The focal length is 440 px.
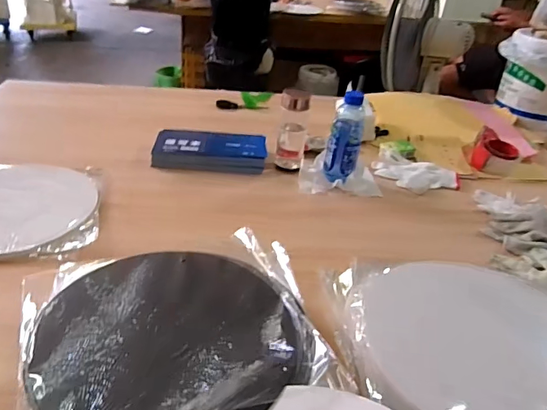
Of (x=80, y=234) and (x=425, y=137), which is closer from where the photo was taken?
(x=80, y=234)

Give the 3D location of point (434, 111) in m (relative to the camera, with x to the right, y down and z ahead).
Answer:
(0.472, -0.275, 1.350)

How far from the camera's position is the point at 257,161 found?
101.3 centimetres

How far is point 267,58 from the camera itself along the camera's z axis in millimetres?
2313

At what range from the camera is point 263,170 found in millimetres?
1041

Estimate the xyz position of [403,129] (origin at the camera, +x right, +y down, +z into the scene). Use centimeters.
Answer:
(35.8, -20.8, 126.1)

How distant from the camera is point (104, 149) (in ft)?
4.375

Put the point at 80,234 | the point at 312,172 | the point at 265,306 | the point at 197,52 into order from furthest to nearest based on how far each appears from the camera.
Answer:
1. the point at 197,52
2. the point at 312,172
3. the point at 80,234
4. the point at 265,306

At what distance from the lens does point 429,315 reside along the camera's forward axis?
0.631 meters

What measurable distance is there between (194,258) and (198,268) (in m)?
0.020

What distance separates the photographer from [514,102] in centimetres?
143.9

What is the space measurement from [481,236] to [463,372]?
368 mm

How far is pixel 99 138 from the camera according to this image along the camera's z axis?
52.04 inches

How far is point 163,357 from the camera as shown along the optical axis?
0.479m

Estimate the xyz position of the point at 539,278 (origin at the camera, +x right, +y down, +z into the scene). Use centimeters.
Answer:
(44.6, 12.4, 78.6)

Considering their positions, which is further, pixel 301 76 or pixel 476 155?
pixel 301 76

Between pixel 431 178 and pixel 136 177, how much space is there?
0.664m

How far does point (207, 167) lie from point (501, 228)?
24.87 inches

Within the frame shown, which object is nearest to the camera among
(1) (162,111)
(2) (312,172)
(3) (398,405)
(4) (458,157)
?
(3) (398,405)

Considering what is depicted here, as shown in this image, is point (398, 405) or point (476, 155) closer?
point (398, 405)

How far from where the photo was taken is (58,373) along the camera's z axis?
442 millimetres

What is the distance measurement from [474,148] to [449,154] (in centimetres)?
7.3

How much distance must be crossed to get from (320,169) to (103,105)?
719mm
